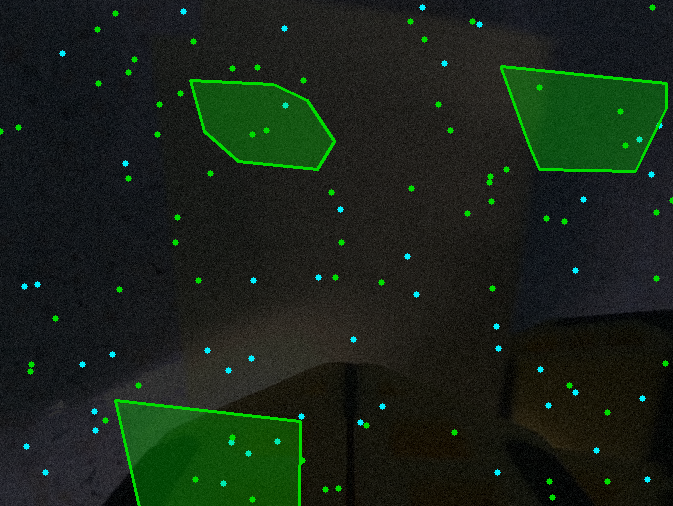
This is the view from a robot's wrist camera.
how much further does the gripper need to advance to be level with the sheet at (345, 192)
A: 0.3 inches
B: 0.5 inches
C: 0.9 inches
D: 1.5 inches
D: 1.5 inches
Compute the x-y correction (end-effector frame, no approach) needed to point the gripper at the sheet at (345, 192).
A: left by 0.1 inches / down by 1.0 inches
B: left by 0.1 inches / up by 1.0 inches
B: left by 0.1 inches / up by 1.0 inches
